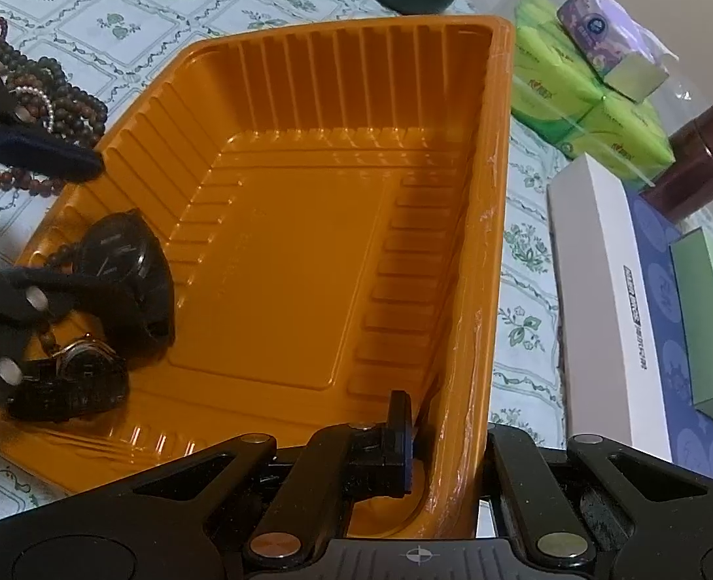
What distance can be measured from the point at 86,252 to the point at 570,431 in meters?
0.320

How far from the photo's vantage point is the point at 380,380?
7.16 inches

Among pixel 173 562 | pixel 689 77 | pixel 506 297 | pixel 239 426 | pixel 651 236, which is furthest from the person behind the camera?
pixel 689 77

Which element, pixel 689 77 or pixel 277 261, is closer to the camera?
pixel 277 261

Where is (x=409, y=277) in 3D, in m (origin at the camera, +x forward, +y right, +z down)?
(0.208, 0.022, -0.005)

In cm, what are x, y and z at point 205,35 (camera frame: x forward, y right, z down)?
(34.4, -12.8, -20.3)

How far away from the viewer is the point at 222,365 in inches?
7.93

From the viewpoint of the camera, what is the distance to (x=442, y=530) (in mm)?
85

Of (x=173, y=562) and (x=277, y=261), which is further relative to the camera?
(x=277, y=261)

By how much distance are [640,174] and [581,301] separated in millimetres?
261

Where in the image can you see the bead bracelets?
(47, 109)

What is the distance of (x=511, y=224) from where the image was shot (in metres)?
0.392

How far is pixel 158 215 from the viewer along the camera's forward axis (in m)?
0.254

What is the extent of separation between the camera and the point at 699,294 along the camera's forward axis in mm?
373

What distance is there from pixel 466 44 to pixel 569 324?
0.229m

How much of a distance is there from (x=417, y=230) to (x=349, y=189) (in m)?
0.049

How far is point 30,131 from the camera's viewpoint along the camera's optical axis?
0.147m

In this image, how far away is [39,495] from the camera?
17.1 cm
